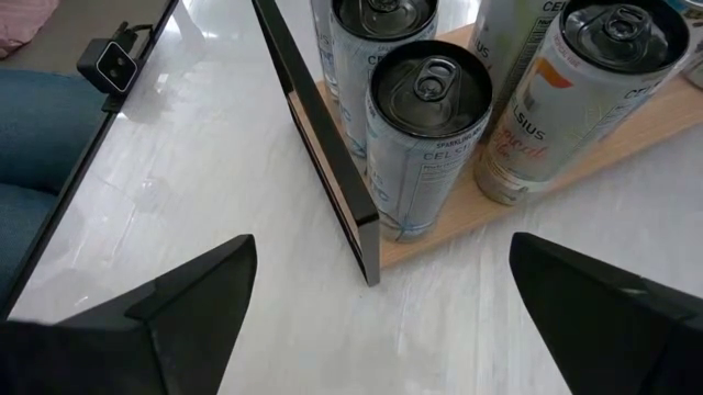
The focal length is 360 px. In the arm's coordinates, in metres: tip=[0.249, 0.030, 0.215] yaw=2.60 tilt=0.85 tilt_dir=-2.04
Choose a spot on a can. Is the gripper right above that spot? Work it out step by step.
Can: pixel (431, 89)
Where the gripper would land: (383, 339)
Error right in the picture: about 0.023 m
Error up in the picture: about 0.082 m
Picture right, in the arm's axes = (cos(yaw), sin(yaw)) = (cos(2.60), sin(2.60)) = (-0.857, 0.516)
Picture up, in the arm's axes = (-sin(yaw), cos(yaw)) = (-0.516, -0.857)
Move = error right * picture right + error up * picture up = 0.023 * (-0.857, 0.516) + 0.082 * (-0.516, -0.857) = (-0.062, -0.058) m
New position = tip + move = (0.249, 0.030) + (-0.062, -0.058) = (0.187, -0.028) m
Length of the move = sqrt((-0.062)^2 + (-0.058)^2) = 0.085 m
Lined up (within 0.02 m)? 0.085 >= 0.02, so no
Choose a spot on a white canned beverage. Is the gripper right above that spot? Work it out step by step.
White canned beverage: pixel (377, 25)
Where the gripper would land: (383, 339)
Error right in the picture: about 0.001 m
Error up in the picture: about 0.123 m
Picture right, in the arm's axes = (cos(yaw), sin(yaw)) = (cos(2.60), sin(2.60)) = (-0.857, 0.516)
Picture up, in the arm's axes = (-sin(yaw), cos(yaw)) = (-0.516, -0.857)
Move = error right * picture right + error up * picture up = 0.001 * (-0.857, 0.516) + 0.123 * (-0.516, -0.857) = (-0.064, -0.105) m
New position = tip + move = (0.249, 0.030) + (-0.064, -0.105) = (0.185, -0.075) m
Length of the move = sqrt((-0.064)^2 + (-0.105)^2) = 0.123 m
Lined up (within 0.02 m)? 0.123 >= 0.02, so no
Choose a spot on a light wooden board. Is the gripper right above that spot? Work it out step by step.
Light wooden board: pixel (672, 111)
Where the gripper would land: (383, 339)
Error right in the picture: about 0.269 m
Error up in the picture: about 0.186 m
Picture right, in the arm's axes = (cos(yaw), sin(yaw)) = (cos(2.60), sin(2.60)) = (-0.857, 0.516)
Picture up, in the arm's axes = (-sin(yaw), cos(yaw)) = (-0.516, -0.857)
Move = error right * picture right + error up * picture up = 0.269 * (-0.857, 0.516) + 0.186 * (-0.516, -0.857) = (-0.327, -0.021) m
New position = tip + move = (0.249, 0.030) + (-0.327, -0.021) = (-0.078, 0.009) m
Length of the move = sqrt((-0.327)^2 + (-0.021)^2) = 0.328 m
Lined up (within 0.02 m)? 0.328 >= 0.02, so no
